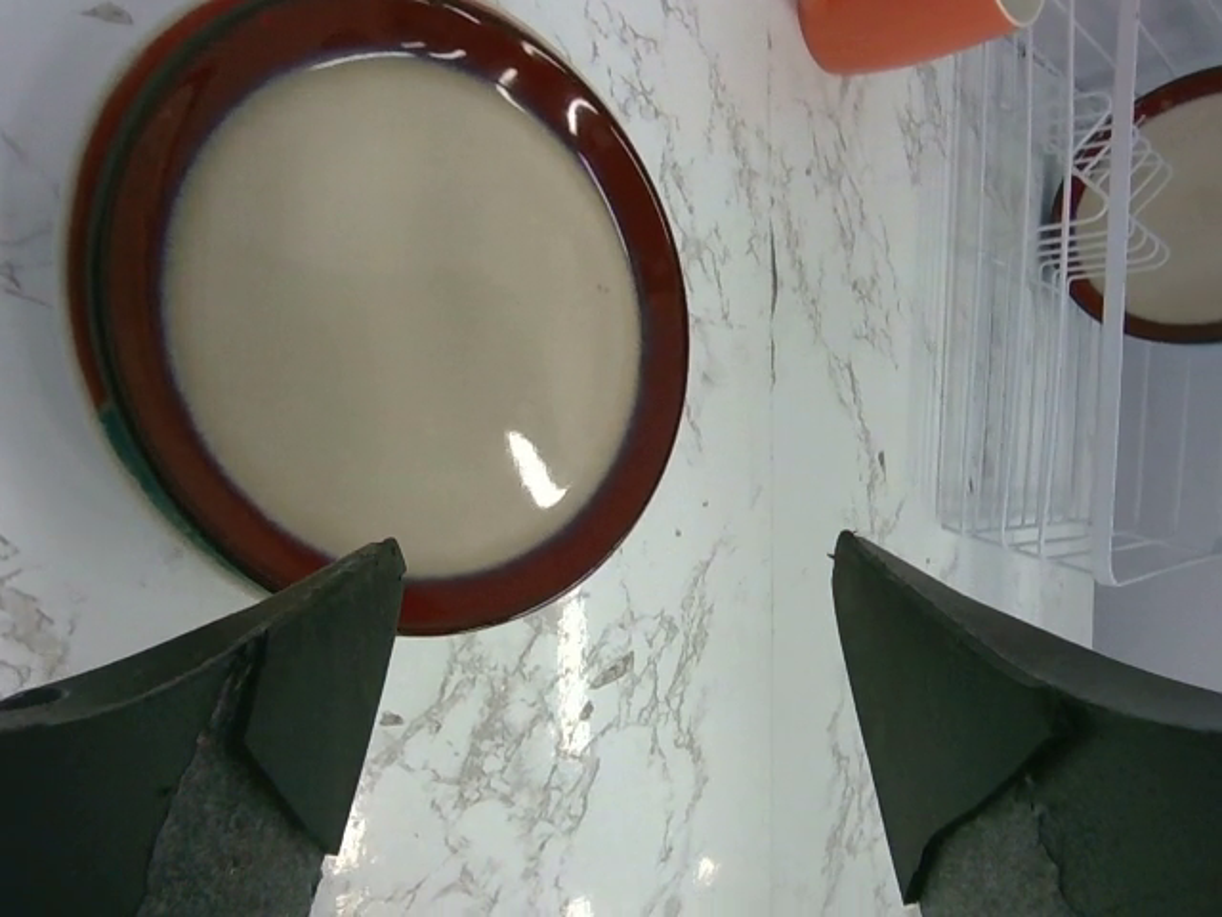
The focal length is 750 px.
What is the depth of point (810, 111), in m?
0.418
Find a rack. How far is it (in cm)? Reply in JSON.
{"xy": [1079, 430], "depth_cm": 70.6}
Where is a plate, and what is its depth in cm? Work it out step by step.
Position in the image: (375, 277)
Opposite edges: (71, 317), (686, 317)
Span in pixels = 686 - 71 = 615 px
Real span ≈ 20.6 cm
Distance from the camera = focal length · real span / span in pixels = 750 · 20.6 / 615 = 25.1 cm
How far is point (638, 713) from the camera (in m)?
0.351
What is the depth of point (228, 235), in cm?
20.6
